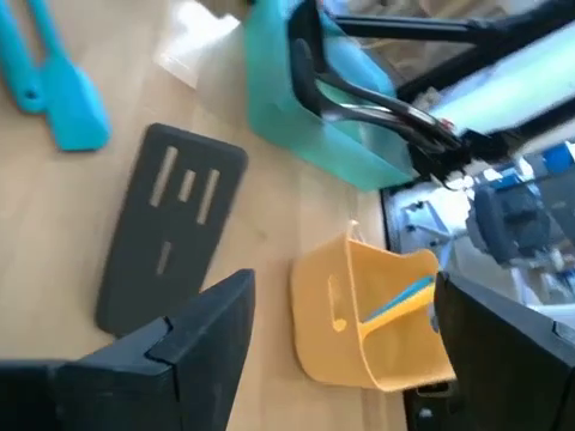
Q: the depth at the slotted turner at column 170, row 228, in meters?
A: 0.267 m
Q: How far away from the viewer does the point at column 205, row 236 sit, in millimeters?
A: 285 mm
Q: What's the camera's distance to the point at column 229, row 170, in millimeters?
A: 302 mm
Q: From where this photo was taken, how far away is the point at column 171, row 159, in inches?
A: 10.7 in
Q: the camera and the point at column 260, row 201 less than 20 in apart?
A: yes
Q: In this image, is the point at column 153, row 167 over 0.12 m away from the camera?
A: yes
